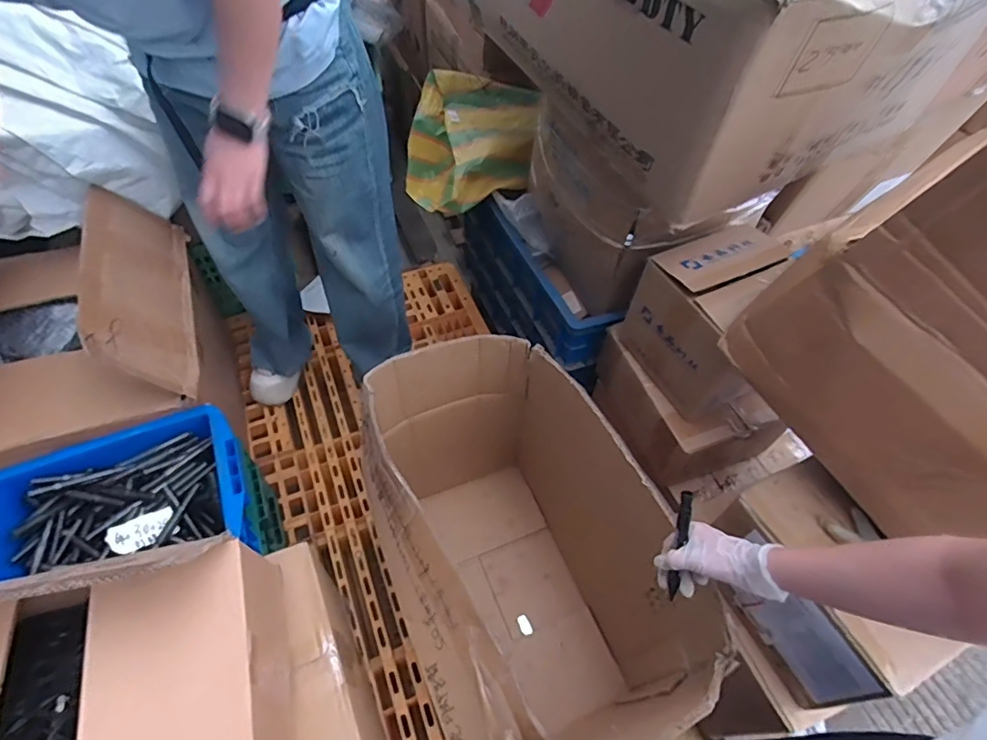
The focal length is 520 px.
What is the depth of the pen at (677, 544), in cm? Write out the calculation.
Edge pixels: (688, 490), (670, 600)
Real size across the line of sight ≈ 12.7 cm
Apparent size = √((688 - 670)² + (600 - 490)²) = 111 px
Distance = focal length × real size / apparent size = 520 × 12.7 / 111 = 59.5 cm
